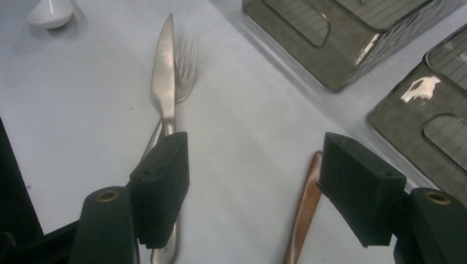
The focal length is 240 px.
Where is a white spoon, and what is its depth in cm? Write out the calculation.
Position in the image: (52, 12)
Endpoints: (28, 14), (72, 14)
Size in pixels = 72 - 28 = 44 px
Real size ≈ 4.4 cm
Distance = focal length * real size / size in pixels = 240 * 4.4 / 44 = 24.0 cm
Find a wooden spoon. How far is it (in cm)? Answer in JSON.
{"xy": [305, 215], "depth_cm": 17.6}
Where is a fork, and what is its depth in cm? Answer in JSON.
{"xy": [188, 57], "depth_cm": 24.5}
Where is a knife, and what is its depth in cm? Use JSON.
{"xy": [166, 72], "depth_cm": 22.1}
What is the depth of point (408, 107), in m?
0.17
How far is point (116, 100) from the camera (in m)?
0.22
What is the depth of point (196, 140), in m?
0.21
